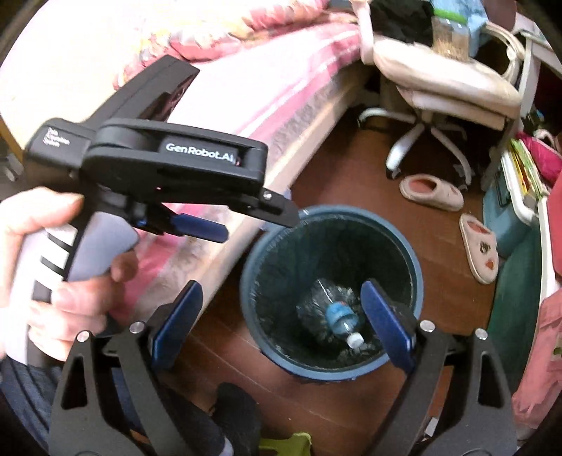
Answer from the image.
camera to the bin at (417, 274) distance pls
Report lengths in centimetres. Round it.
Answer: Around 27 cm
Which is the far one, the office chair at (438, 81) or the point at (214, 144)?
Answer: The office chair at (438, 81)
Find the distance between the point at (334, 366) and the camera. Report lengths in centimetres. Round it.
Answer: Around 25 cm
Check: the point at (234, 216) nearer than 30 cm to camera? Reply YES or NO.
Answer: NO
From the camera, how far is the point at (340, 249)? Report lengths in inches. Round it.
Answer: Around 17 in
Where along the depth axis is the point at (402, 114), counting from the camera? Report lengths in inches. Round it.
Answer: Around 29 in
